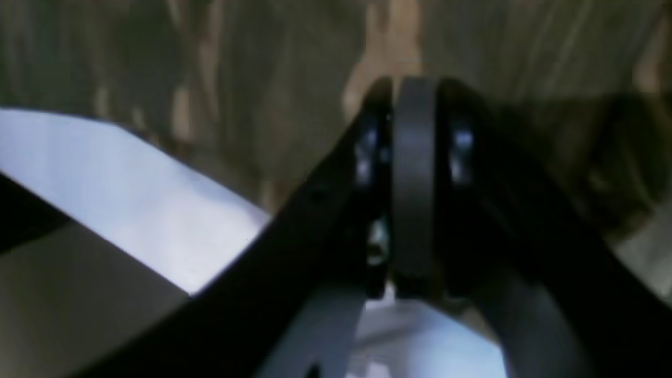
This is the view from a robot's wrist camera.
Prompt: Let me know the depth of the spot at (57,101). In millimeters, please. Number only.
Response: 224

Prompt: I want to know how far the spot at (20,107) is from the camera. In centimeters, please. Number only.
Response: 24

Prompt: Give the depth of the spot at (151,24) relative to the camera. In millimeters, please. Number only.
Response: 182

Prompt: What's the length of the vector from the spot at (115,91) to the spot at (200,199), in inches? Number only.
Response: 2

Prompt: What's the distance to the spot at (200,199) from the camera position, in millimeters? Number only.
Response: 193

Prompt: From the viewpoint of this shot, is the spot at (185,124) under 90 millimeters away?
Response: no

